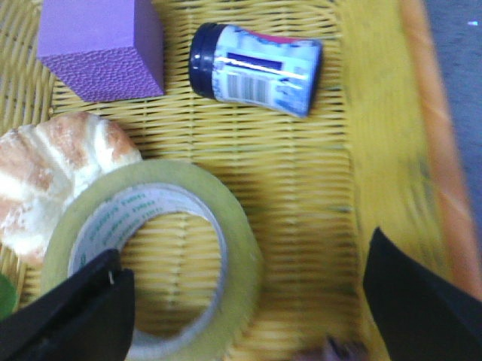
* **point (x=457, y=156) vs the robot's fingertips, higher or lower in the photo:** higher
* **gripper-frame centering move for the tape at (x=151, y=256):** 6 centimeters to the left and 7 centimeters down
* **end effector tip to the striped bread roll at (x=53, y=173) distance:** 16 centimeters
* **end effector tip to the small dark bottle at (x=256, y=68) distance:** 14 centimeters
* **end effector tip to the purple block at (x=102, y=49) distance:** 17 centimeters
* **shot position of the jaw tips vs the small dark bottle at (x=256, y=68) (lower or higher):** lower
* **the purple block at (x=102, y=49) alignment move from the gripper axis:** 8 centimeters to the left and 6 centimeters up
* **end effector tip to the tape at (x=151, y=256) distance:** 14 centimeters
